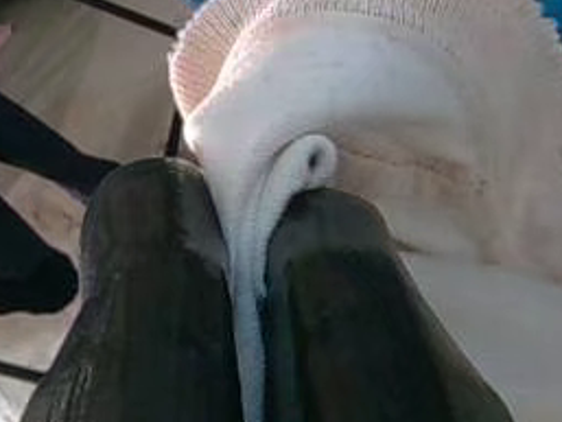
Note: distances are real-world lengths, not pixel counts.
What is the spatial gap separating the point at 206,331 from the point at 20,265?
493 millimetres

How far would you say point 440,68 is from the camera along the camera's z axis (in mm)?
104

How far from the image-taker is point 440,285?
0.394 ft

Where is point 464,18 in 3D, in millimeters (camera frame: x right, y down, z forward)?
(21, -23, 105)

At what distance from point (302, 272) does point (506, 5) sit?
5.1 centimetres

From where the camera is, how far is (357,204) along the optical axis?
84 millimetres

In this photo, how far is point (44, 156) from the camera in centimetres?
67.9

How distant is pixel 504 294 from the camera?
12.6cm

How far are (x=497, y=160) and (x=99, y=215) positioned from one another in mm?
58

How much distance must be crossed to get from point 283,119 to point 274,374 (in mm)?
28

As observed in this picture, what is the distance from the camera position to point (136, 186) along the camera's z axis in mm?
81

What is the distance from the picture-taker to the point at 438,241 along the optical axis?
0.121 m

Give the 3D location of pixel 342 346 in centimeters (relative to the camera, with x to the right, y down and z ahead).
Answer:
(0.4, 1.0, 6.7)

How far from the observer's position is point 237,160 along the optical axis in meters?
0.086

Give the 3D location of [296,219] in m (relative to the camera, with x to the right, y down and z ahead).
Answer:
(0.001, 0.001, 0.081)

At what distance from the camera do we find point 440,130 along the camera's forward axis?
0.106 metres

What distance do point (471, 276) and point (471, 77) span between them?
0.030 meters
